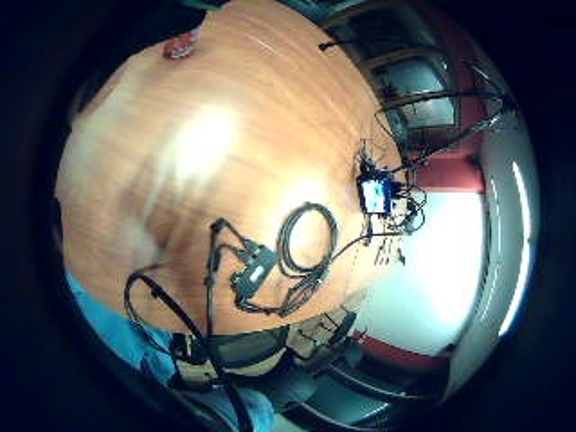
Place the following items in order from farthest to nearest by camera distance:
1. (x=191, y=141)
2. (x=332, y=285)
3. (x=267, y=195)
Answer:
(x=332, y=285), (x=267, y=195), (x=191, y=141)

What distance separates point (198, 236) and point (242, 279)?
92 mm

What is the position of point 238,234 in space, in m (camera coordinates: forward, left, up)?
(0.187, 0.078, -0.039)

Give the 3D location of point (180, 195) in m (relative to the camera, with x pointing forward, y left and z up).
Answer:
(0.146, 0.147, 0.017)

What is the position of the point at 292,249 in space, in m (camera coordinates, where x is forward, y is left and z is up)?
(0.272, 0.000, -0.085)

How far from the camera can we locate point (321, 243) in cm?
32.6

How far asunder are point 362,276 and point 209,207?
62.1cm

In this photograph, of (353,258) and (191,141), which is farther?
(353,258)

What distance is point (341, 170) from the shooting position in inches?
14.47

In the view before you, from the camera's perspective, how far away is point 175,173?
140mm

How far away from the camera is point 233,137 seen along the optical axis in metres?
0.187

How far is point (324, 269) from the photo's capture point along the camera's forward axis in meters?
0.314

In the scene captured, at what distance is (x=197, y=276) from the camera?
15.7 centimetres

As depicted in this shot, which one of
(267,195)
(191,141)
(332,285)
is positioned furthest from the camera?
(332,285)

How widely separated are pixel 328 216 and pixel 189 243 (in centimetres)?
28.2

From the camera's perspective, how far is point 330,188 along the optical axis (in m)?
0.339

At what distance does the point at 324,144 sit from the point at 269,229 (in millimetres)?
251

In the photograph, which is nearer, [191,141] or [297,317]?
[191,141]

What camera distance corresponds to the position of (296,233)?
27.6 centimetres

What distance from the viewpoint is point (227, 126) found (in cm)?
17.9

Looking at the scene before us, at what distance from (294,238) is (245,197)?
5.10 inches

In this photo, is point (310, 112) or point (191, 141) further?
point (310, 112)

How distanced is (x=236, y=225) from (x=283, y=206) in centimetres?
9.2
